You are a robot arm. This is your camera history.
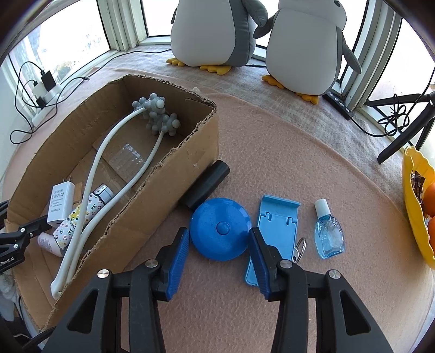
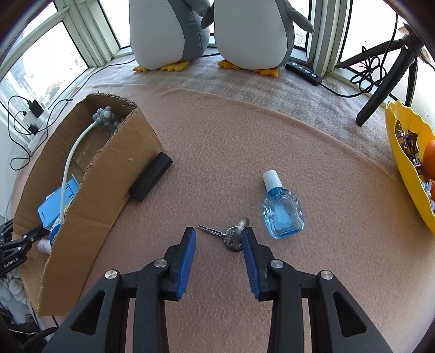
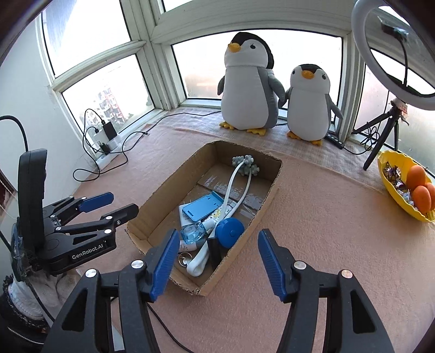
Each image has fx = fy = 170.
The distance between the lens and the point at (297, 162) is 364 mm.
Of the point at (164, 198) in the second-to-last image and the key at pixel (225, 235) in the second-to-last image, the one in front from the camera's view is the key at pixel (225, 235) in the second-to-last image.
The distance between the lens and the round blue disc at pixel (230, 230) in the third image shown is 250 mm.
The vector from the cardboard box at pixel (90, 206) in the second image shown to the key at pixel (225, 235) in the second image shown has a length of 115 mm.
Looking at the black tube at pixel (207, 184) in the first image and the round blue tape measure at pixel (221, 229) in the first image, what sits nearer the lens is the round blue tape measure.
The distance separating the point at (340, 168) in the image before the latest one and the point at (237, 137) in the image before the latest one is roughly 116 mm.
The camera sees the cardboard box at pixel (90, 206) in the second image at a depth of 107 mm.
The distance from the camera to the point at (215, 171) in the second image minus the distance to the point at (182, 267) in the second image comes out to 78 mm.
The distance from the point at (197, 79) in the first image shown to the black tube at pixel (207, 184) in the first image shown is 212 mm.
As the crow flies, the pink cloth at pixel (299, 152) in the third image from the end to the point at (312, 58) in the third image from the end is 151 mm.
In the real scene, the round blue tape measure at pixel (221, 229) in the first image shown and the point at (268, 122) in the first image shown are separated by 148 mm, point to point.
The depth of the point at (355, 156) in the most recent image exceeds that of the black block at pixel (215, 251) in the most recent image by 106 mm.
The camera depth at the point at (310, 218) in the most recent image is 272 mm.
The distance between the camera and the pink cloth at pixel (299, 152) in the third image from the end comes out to 175 mm.
